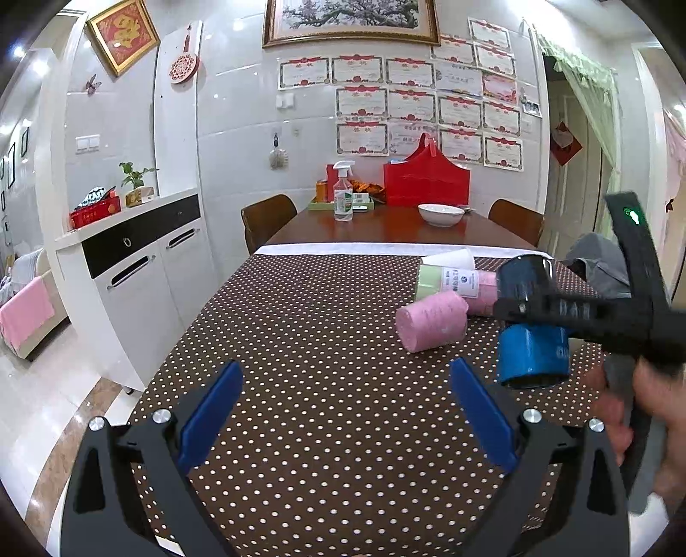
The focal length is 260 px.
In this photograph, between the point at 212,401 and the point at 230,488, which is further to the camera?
the point at 230,488

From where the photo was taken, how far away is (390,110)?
45.05 inches

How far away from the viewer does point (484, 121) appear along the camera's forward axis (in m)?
1.112

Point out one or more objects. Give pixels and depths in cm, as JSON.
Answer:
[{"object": "white cabinet", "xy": [142, 265], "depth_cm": 92.7}, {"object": "pink roll", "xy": [431, 321], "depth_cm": 27.8}, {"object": "red bag", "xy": [426, 180], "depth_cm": 111.9}, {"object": "white bowl", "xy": [440, 213], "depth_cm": 81.4}, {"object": "cup", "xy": [530, 329], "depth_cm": 17.2}, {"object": "dotted tablecloth", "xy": [300, 343], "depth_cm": 32.8}]

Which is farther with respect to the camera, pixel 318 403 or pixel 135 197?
pixel 135 197

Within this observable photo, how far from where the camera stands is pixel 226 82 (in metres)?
1.064

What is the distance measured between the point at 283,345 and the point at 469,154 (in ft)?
4.676

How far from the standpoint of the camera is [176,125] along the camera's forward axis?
1.149 meters

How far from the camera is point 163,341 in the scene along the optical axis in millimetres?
1072

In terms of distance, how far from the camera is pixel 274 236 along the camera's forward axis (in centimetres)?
77.3

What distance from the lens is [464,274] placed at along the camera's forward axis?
34.6 centimetres

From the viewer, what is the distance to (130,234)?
0.835 meters

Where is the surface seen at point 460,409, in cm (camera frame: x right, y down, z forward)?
(11.5, 12.3, 22.4)

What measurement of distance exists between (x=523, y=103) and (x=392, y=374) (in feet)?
5.669

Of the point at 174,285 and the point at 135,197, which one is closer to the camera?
the point at 135,197

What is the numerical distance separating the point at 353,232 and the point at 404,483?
69.7 centimetres

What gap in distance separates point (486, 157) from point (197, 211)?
172.7 cm

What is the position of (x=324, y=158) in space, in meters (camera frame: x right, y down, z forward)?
(-0.109, -0.681, 1.285)
